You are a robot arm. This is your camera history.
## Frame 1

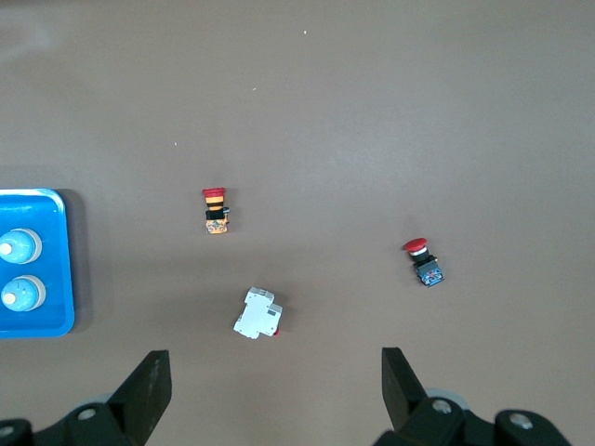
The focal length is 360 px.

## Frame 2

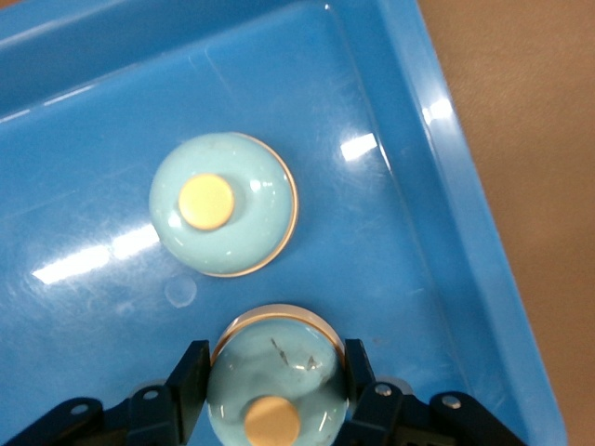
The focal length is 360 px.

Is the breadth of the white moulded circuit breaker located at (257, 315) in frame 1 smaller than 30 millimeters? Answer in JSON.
{"value": false}

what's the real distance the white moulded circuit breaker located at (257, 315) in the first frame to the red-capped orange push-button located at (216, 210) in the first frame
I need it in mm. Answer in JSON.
{"value_mm": 192}

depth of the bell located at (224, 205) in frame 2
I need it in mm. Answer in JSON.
{"value_mm": 129}

